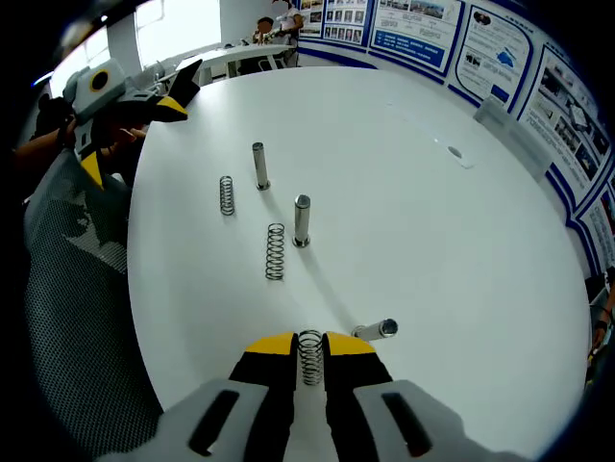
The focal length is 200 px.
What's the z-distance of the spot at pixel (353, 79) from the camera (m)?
0.537 metres
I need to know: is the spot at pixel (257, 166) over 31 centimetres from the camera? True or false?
false
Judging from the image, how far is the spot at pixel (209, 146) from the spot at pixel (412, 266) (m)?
0.331 metres
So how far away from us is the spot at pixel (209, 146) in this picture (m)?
0.274 metres
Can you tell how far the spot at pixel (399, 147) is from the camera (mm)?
301 millimetres
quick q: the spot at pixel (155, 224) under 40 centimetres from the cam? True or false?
true
